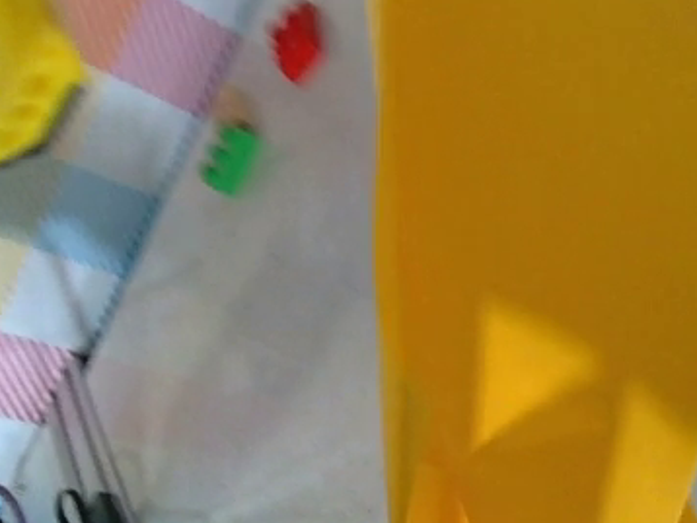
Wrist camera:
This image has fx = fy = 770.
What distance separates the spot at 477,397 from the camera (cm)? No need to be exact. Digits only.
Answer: 12
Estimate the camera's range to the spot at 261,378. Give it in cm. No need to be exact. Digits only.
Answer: 46
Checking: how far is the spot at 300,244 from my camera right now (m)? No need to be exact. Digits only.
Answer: 0.47
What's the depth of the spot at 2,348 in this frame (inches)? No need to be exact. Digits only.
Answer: 29
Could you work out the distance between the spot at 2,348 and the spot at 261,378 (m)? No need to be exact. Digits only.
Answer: 0.39
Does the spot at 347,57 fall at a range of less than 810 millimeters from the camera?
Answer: Yes
